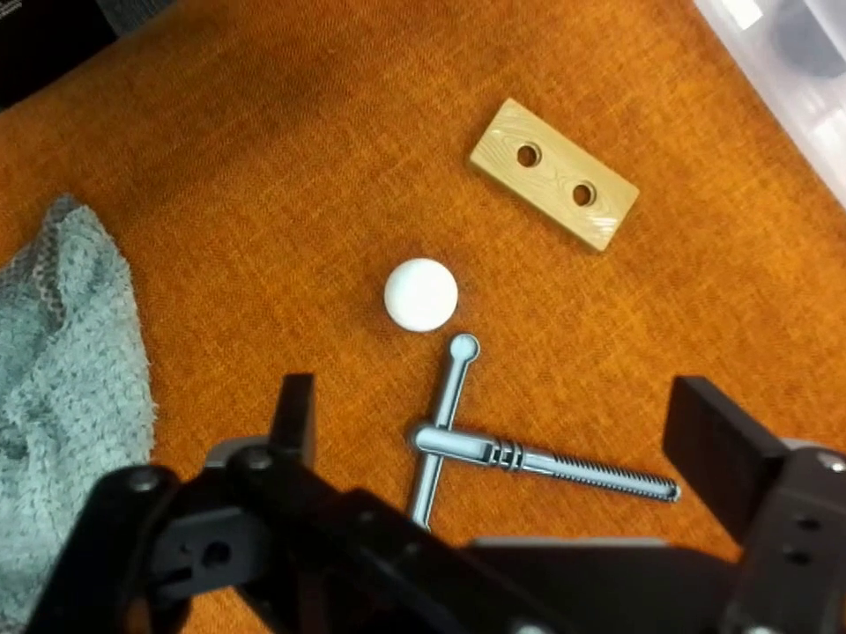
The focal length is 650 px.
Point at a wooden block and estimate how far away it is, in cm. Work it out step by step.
Pixel: (529, 157)
Endpoints: (488, 128), (621, 221)
Size in pixels = √((621 - 488)² + (221 - 128)²) = 162 px
Real size ≈ 8.8 cm
Depth = focal length × real size / size in pixels = 650 × 8.8 / 162 = 35.3 cm
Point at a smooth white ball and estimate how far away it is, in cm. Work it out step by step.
Pixel: (419, 296)
Endpoints: (384, 295), (457, 295)
Size in pixels = 457 - 384 = 73 px
Real size ≈ 3.7 cm
Depth = focal length × real size / size in pixels = 650 × 3.7 / 73 = 32.9 cm
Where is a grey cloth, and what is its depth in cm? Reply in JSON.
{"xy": [11, 410], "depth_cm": 30.2}
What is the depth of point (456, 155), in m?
0.354
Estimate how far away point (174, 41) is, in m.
0.342
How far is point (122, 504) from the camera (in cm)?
10.1
